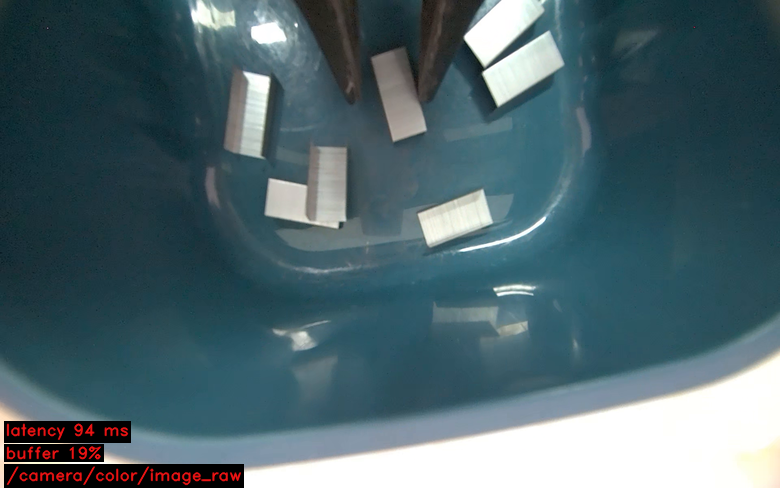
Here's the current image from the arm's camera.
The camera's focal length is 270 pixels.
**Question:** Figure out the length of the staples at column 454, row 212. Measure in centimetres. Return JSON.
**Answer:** {"estimate_cm": 2.6}

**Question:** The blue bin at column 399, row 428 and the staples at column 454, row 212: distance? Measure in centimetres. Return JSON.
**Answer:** {"estimate_cm": 7.3}

